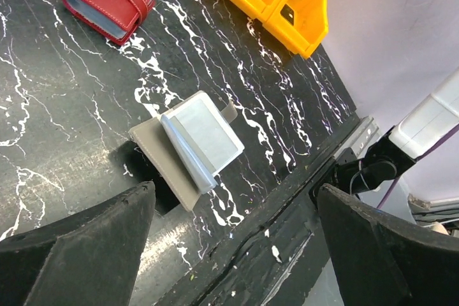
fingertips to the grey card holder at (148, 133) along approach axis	12.7 cm
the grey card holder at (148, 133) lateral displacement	left by 9.7 cm
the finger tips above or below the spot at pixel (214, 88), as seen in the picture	below
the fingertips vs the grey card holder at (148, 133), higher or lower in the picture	lower
